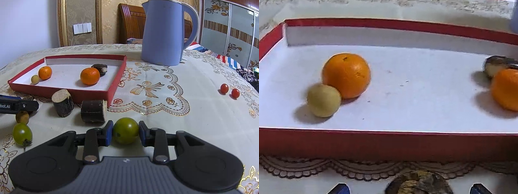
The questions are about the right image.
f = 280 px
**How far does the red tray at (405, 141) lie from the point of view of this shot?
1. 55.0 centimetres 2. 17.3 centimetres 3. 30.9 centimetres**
2.

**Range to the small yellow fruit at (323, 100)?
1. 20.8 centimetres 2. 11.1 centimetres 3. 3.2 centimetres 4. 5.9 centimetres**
1.

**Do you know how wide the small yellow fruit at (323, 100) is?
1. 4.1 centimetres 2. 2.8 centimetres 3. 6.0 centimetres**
2.

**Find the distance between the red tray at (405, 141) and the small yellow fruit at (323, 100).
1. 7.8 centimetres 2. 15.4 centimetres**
1.

